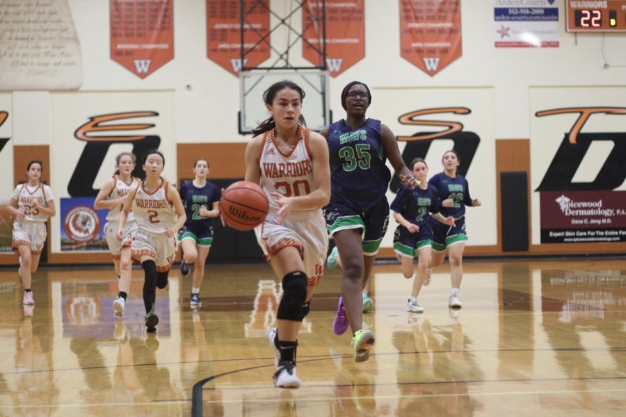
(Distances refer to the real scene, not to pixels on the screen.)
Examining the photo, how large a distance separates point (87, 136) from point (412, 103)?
24.2 ft

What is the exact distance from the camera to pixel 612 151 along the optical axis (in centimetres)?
1767

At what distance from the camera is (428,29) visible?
17516 mm

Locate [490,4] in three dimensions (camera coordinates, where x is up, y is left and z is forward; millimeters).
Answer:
(4708, -4083, 17594)

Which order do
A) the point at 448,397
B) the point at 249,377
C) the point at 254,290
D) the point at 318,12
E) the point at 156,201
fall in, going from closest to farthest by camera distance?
the point at 448,397
the point at 249,377
the point at 156,201
the point at 254,290
the point at 318,12

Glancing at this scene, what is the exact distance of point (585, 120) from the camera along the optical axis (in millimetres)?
17656

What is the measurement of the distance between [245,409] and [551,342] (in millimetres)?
3026

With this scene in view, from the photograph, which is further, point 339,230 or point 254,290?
point 254,290

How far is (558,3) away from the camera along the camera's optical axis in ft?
57.9

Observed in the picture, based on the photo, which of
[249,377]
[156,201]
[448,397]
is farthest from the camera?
[156,201]

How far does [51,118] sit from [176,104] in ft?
9.12

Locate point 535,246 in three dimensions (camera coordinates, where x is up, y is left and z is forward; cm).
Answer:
(-88, -515, 1769)

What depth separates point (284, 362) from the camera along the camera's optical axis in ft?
14.2

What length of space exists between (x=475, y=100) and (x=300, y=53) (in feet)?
13.7

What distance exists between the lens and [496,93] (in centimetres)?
1762

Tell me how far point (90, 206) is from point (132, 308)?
8.29 m

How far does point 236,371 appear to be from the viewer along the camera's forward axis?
17.2 feet

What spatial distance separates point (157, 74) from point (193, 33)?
48.5 inches

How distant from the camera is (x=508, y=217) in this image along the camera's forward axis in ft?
57.6

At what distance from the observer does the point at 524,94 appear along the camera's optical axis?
17.6 m

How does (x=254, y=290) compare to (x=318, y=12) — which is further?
(x=318, y=12)

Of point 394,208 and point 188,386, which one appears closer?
point 188,386

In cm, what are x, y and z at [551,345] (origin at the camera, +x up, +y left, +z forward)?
(-107, -187, 597)
